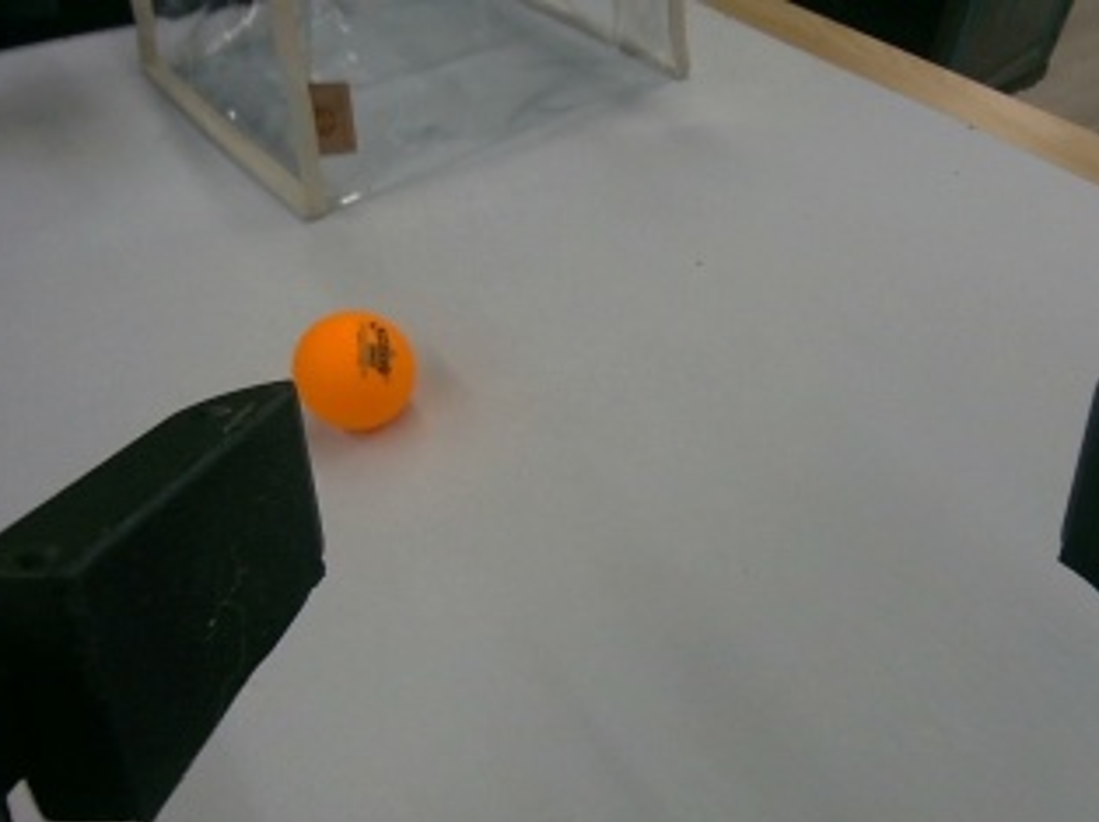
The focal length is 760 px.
<question>To spot the orange ball near the beginning of an edge-to-edge sweep of the photo, should the sweep begin at the left or right edge?</question>
<answer>left</answer>
<question>Which side edge of the frame is the orange ball farthest from: left or right?</question>
<answer>right</answer>
<question>To set a cup down as far from the small brown tag at pixel column 330, row 117 as possible, which side of the image should it go on, right or left?</question>
<answer>right</answer>
<question>Sliding the small brown tag at pixel column 330, row 117 straight sideways out of the frame, which way is the longer trip, left or right?</question>
<answer>right</answer>
